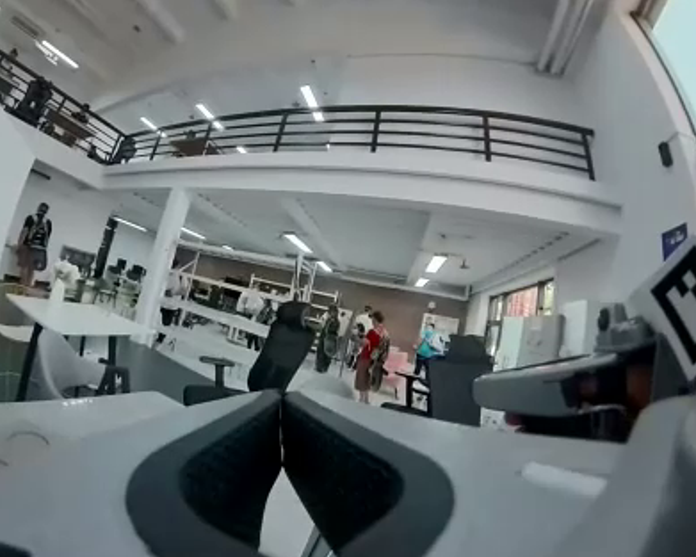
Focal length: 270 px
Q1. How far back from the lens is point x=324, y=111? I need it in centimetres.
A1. 330.1 centimetres.

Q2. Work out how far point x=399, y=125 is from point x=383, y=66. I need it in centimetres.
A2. 137.3 centimetres.

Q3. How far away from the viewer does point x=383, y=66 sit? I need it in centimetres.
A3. 356.5 centimetres.

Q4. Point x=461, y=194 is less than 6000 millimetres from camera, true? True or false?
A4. True.

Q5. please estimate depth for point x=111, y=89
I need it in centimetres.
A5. 446.7 centimetres.

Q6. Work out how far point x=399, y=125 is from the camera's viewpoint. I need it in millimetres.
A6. 3199 millimetres.

